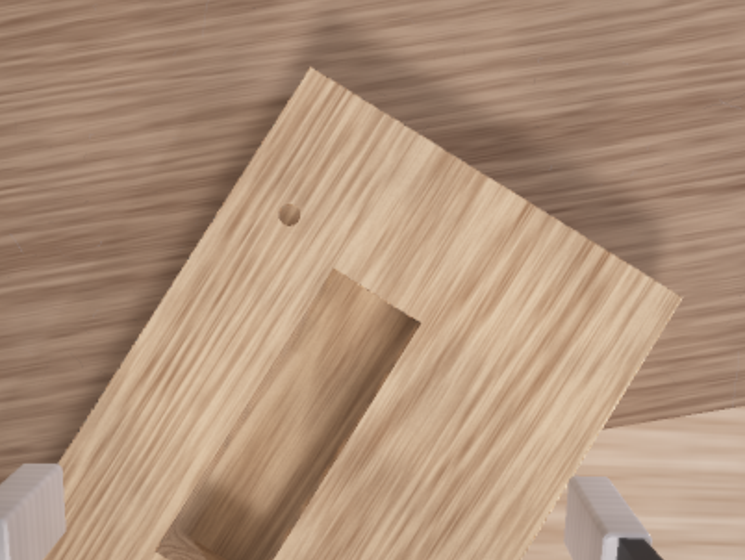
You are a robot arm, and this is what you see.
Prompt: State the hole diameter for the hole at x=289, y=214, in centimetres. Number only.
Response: 0.7

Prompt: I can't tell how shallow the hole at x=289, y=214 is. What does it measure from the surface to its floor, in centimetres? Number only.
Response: 0.3

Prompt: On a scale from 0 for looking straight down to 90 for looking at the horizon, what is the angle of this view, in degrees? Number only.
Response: 3

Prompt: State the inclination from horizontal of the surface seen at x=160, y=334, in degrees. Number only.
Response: 0

